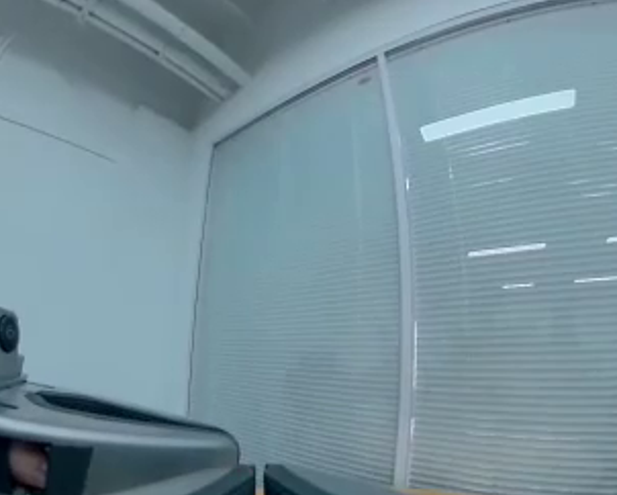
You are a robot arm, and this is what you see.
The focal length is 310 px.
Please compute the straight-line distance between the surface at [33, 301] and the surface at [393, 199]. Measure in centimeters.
Approx. 149.6 centimeters.
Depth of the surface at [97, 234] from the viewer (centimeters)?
Approx. 130.7 centimeters.
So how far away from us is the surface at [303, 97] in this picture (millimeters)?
Approx. 1515 millimeters.
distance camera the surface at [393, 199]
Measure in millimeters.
Approx. 1084 millimeters.
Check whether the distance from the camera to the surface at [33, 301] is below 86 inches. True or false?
True.
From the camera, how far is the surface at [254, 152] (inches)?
Approx. 62.8 inches.
